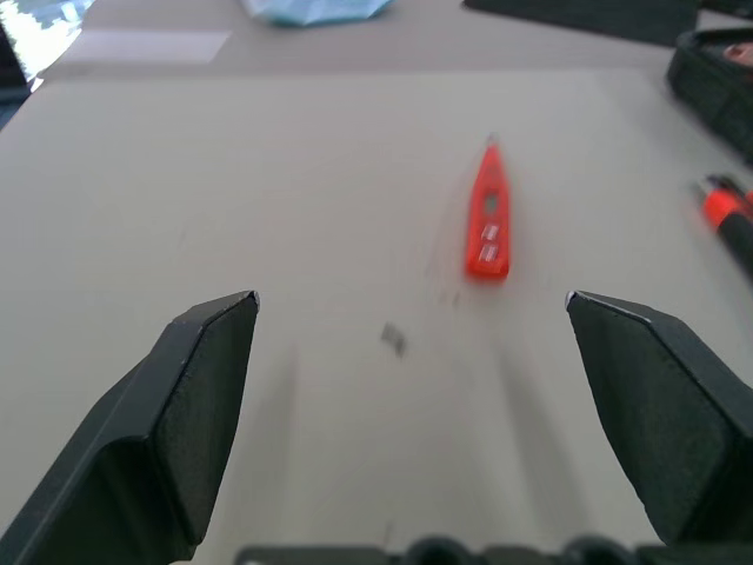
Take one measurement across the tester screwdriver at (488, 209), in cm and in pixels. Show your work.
Actual span ≈ 1.8 cm
Endpoints: (468, 209), (510, 209)
Span in the image = 510 - 468 = 42 px
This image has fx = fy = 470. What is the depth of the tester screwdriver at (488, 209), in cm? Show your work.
Distance = focal length * actual span / span in the image = 470 * 1.8 / 42 = 20.1 cm
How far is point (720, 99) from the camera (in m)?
0.259
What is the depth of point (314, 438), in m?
0.142
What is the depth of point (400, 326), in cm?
17.3
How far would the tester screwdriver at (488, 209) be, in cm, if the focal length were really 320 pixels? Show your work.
Distance = focal length * actual span / span in the image = 320 * 1.8 / 42 = 13.7 cm
